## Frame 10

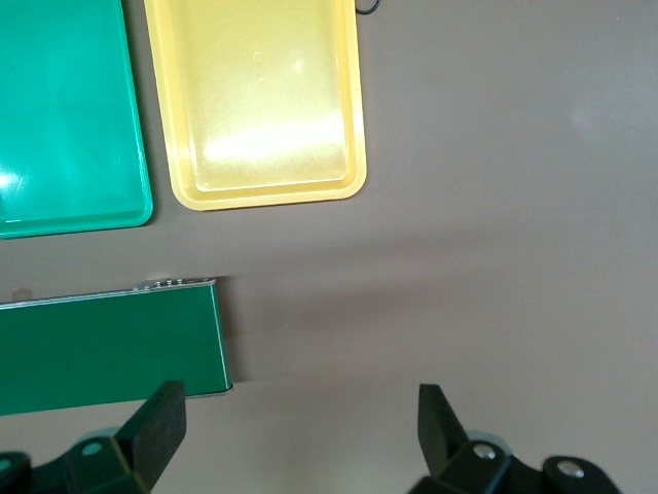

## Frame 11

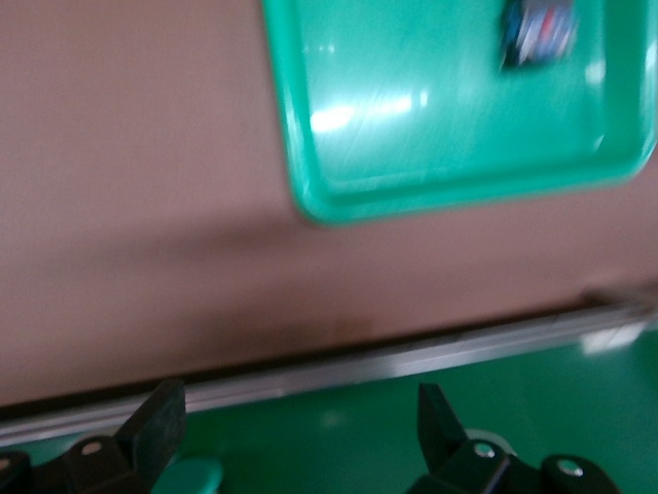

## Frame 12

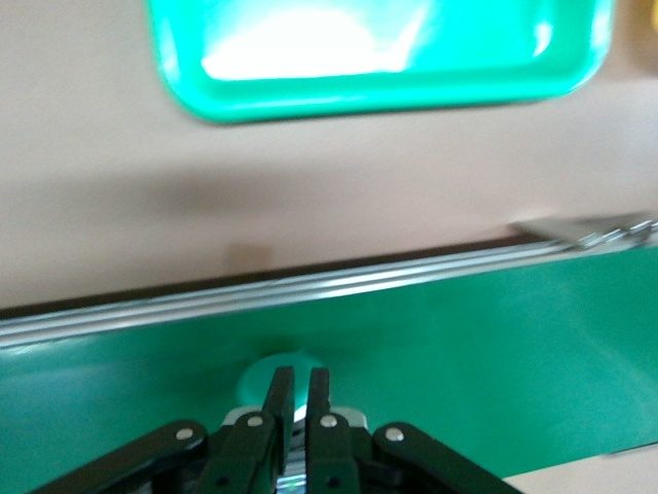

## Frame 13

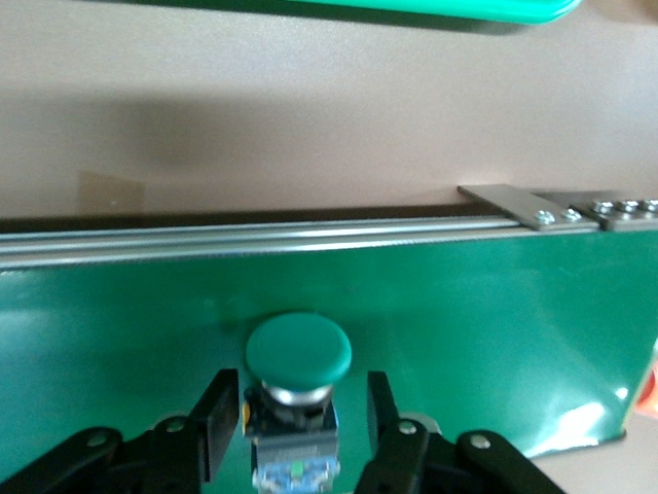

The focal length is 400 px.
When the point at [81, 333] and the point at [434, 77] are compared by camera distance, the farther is the point at [434, 77].
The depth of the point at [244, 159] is 20.0 cm.
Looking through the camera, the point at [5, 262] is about 13.0 cm away.
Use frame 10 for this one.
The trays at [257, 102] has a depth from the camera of 54.5 cm.
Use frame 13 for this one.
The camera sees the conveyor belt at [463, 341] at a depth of 18.9 cm.
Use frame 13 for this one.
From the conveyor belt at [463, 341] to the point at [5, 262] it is 18.4 cm.
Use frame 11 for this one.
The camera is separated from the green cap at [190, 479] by 23.6 cm.
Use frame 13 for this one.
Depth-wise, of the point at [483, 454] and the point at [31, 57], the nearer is the point at [483, 454].
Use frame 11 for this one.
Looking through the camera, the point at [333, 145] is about 27.8 cm away.
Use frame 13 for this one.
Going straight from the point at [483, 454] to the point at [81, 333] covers 13.9 cm.
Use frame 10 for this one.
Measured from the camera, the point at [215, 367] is 53.8 cm away.
